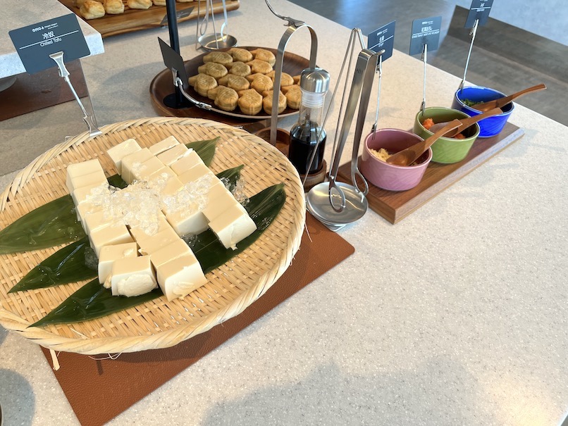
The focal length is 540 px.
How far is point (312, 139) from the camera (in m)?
0.732
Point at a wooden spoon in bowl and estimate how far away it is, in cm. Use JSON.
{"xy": [420, 146], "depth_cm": 73.3}
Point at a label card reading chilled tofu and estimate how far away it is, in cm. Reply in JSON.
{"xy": [49, 42], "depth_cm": 65.5}
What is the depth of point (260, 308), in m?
0.644
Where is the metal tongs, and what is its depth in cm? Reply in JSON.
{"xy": [343, 189], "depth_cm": 76.2}
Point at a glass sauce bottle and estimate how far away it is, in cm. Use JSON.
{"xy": [309, 122], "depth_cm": 72.3}
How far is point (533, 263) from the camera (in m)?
0.723
